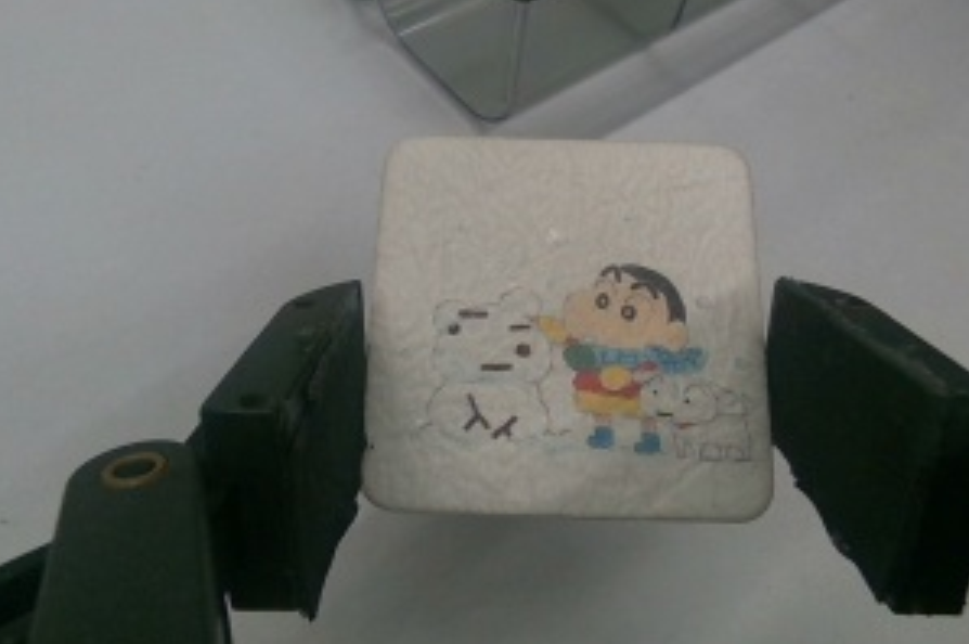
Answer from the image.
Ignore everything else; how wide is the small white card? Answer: My estimate is 5.1 centimetres.
